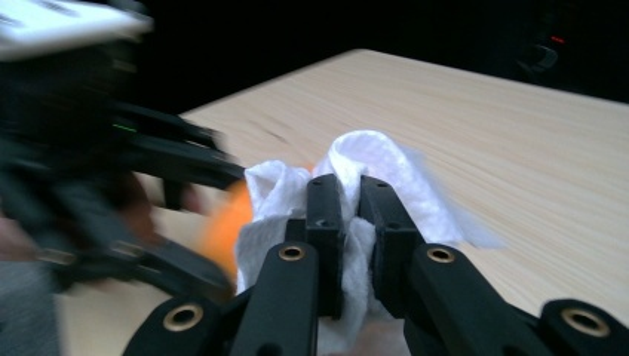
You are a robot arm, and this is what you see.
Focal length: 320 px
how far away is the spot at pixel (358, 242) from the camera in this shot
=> 3.3 inches
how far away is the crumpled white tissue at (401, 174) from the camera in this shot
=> 4.6 inches
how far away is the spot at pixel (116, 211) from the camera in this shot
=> 6.9 inches
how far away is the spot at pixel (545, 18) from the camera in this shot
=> 59.3 inches
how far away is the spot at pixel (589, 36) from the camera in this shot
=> 58.5 inches
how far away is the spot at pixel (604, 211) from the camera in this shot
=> 10.4 inches
